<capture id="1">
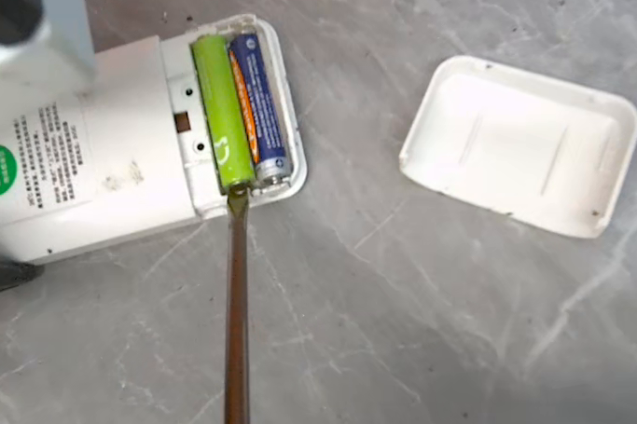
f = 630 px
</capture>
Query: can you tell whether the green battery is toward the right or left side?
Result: left
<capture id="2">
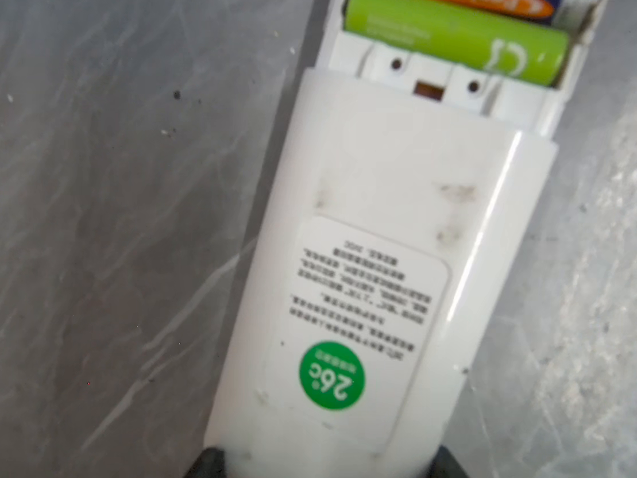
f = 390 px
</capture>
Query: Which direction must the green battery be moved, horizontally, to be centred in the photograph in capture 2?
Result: left
